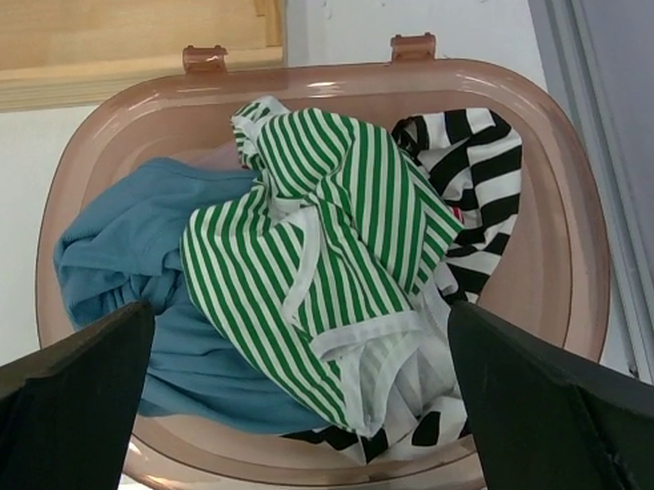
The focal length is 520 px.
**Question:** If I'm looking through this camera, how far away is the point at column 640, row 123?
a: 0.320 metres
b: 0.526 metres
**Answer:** b: 0.526 metres

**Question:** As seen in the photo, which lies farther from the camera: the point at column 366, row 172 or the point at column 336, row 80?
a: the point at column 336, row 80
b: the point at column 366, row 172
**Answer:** a: the point at column 336, row 80

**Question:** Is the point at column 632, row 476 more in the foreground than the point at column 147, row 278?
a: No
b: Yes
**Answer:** b: Yes

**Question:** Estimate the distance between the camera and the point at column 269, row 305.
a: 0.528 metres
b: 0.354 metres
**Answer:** b: 0.354 metres

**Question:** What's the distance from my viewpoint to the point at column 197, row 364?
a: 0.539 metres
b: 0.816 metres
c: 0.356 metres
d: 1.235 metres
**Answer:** c: 0.356 metres

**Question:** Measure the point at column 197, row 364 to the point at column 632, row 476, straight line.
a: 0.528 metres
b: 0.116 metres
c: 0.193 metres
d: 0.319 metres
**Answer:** d: 0.319 metres

